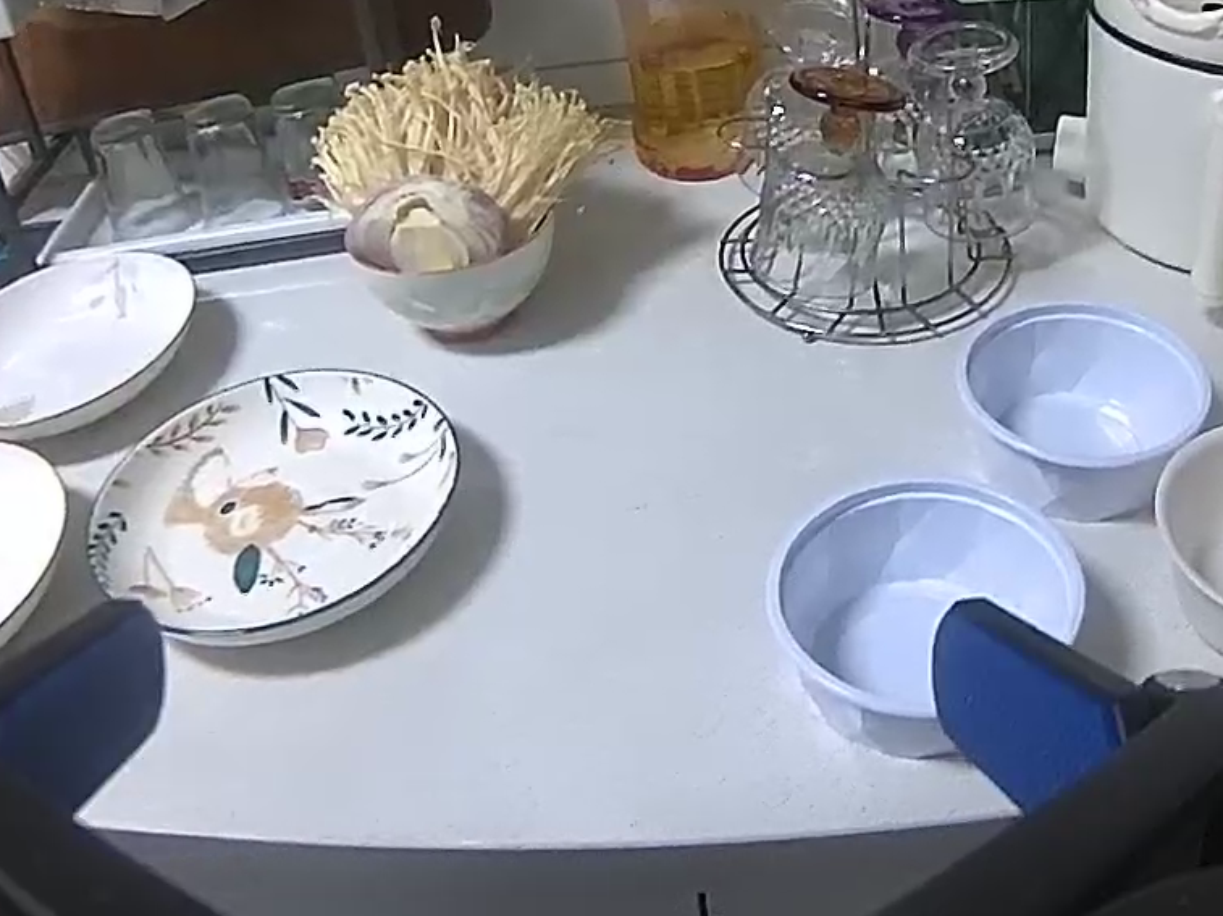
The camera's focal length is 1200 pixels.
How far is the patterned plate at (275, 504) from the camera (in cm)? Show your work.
Physical size ~ 18.5 cm
Edges: (93, 572), (458, 443)
Size in pixels = sqrt((458 - 93)**2 + (572 - 443)**2) = 387 px
Distance = focal length * physical size / size in pixels = 1200 * 18.5 / 387 = 57.4 cm
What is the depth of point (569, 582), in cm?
50.8
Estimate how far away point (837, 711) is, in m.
0.403
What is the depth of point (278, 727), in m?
0.460
